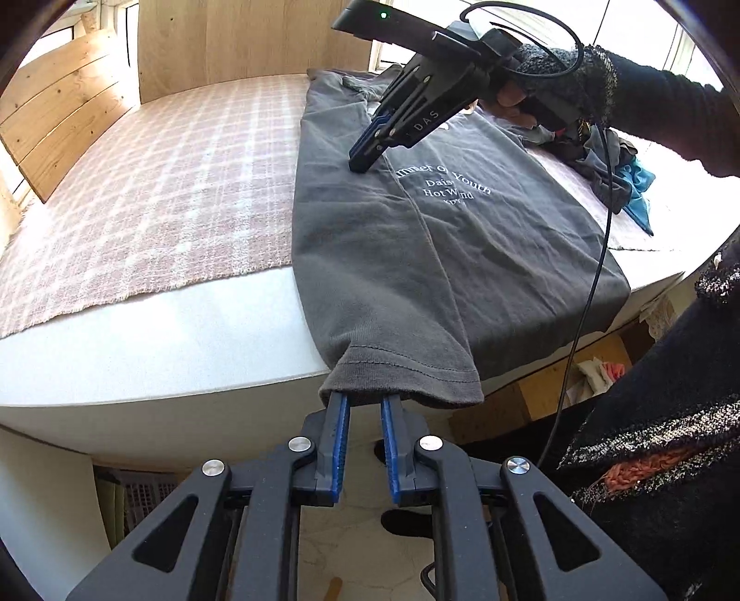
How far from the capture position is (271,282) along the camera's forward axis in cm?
17.7

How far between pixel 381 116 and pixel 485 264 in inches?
5.83

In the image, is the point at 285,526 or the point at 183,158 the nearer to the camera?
the point at 285,526

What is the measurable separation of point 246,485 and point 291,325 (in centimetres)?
10.9

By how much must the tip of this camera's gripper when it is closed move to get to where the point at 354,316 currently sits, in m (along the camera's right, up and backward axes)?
(-0.005, 0.033, -0.018)

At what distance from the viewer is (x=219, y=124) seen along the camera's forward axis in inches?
11.48

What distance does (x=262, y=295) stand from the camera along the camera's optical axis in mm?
171

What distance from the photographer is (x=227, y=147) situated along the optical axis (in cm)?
25.8

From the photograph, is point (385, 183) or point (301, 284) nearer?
point (301, 284)

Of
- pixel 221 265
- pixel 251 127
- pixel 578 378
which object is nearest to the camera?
pixel 221 265

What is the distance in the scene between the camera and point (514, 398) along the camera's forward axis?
26.40 inches

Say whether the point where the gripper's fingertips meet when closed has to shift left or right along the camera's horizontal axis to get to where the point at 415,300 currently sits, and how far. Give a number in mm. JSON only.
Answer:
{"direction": "right", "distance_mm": 29}

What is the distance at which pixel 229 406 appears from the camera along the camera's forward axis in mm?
150

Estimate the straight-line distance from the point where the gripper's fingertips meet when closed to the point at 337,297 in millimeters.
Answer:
54

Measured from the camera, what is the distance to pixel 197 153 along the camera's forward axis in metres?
0.247

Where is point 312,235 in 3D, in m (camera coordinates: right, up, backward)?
(-0.036, 0.052, -0.186)

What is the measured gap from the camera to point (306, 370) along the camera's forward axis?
0.152 meters

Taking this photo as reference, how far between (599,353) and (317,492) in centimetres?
104.1

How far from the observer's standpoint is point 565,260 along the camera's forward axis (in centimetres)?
24.5

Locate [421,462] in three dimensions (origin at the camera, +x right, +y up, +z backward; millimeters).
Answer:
(16, -43, -73)

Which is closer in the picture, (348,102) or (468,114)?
(348,102)

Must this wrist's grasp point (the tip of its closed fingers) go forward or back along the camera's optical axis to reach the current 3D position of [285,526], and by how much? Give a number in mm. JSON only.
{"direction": "back", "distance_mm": 82}

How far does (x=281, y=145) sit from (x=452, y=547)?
344mm

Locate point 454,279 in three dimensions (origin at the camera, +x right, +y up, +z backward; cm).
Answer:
(6.6, 2.4, -20.0)

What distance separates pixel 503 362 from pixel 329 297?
15.1cm

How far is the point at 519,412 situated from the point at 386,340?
70.2cm

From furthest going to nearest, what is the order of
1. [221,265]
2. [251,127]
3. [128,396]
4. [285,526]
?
[251,127]
[221,265]
[128,396]
[285,526]
